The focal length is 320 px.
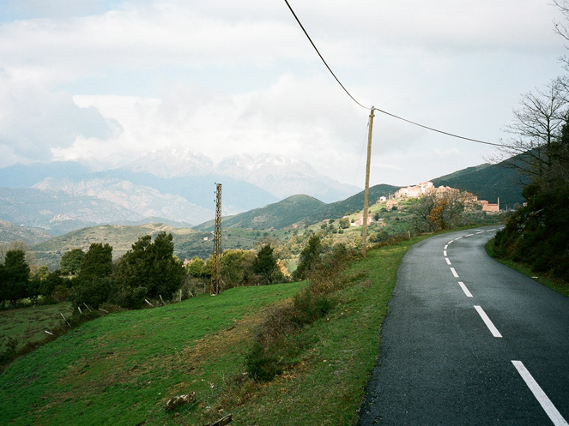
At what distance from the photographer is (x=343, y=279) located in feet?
52.3

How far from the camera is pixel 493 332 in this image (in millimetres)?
7220

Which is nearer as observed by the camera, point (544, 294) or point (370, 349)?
point (370, 349)

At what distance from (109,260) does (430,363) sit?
74189 millimetres

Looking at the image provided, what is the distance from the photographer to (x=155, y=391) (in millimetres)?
12756

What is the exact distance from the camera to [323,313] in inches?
457

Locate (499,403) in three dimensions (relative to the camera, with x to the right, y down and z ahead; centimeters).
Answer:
(308, 274, 456)

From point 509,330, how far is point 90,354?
870 inches

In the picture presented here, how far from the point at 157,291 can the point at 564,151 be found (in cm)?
5042

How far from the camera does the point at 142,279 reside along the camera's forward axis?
48.4 meters

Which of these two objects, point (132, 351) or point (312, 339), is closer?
point (312, 339)

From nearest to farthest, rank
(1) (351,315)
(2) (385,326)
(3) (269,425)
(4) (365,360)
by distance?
(3) (269,425) < (4) (365,360) < (2) (385,326) < (1) (351,315)

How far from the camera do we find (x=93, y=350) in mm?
20588

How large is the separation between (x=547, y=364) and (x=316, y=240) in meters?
64.6

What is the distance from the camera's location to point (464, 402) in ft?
15.3

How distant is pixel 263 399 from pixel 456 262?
14.5 m

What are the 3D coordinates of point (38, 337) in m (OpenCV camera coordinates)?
(-27.16, 13.78, 36.15)

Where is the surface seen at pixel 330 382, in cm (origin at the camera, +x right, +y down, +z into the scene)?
(89, 324, 611)

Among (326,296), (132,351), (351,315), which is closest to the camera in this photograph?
(351,315)

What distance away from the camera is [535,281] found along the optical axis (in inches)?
510

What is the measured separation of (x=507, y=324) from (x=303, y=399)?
5476 mm

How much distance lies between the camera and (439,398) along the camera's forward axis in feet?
15.8
